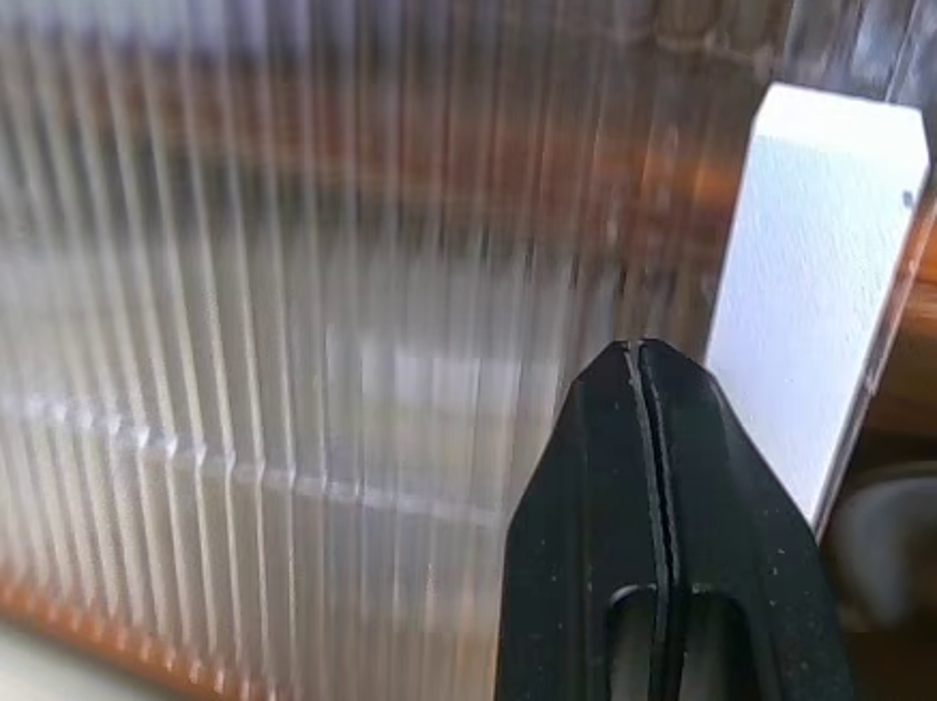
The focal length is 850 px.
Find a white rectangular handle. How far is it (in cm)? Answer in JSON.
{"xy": [809, 290], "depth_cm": 10.1}
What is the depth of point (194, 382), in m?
0.257
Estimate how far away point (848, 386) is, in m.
0.107
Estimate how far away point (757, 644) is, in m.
0.064
